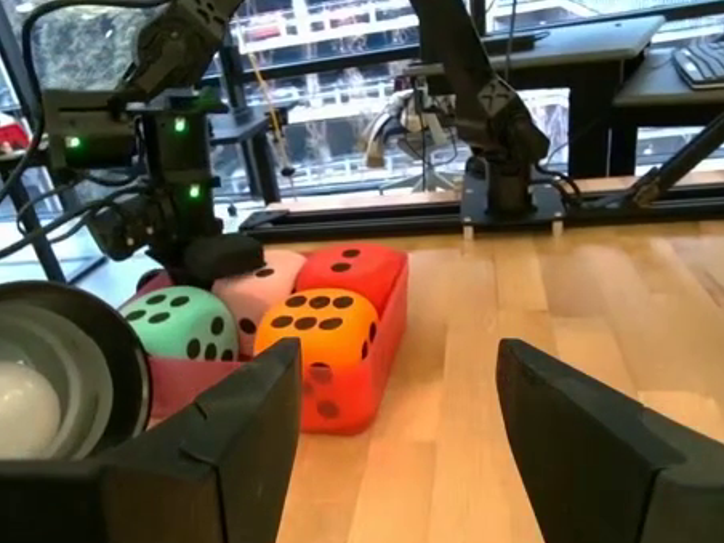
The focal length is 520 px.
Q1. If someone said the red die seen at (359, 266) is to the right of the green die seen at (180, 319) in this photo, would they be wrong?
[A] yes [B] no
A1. B

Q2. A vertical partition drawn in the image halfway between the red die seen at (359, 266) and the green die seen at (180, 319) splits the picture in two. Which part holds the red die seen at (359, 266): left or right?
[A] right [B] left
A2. A

